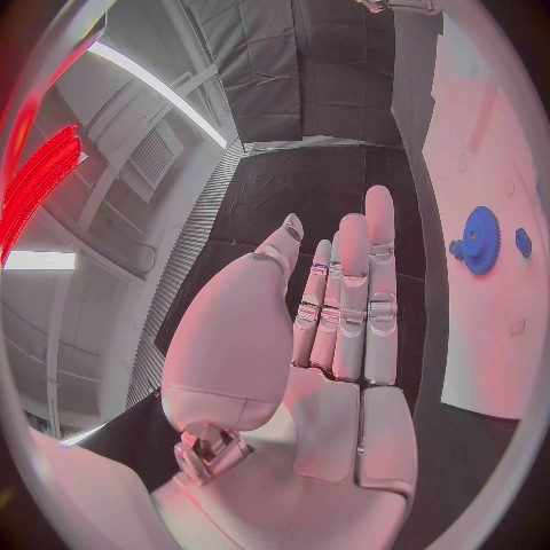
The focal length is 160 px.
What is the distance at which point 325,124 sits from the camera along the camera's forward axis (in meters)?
0.95

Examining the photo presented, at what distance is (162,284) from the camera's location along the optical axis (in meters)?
1.05

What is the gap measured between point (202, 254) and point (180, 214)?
2.018ft

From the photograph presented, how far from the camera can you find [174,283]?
39.12 inches

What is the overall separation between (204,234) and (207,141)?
140.5 centimetres

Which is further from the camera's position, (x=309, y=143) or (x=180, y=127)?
(x=180, y=127)

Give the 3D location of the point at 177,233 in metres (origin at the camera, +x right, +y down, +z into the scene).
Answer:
(-0.897, -0.304, 1.192)

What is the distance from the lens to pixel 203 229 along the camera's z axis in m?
1.10

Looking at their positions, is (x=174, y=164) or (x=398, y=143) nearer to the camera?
(x=398, y=143)

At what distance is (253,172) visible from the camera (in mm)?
1171

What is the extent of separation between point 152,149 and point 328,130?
1808 millimetres

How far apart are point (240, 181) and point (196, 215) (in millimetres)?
449

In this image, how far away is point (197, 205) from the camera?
1.28m

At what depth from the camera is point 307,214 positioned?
845 millimetres

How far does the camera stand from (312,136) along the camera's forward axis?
43.24 inches

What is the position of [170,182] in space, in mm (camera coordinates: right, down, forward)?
(-1271, -879, 1448)

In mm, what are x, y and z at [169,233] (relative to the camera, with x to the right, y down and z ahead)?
(-1031, -324, 1238)

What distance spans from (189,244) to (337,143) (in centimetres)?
132.4

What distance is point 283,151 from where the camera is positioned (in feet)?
3.81

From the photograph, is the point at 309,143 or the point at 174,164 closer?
the point at 309,143

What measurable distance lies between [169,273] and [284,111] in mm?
1362
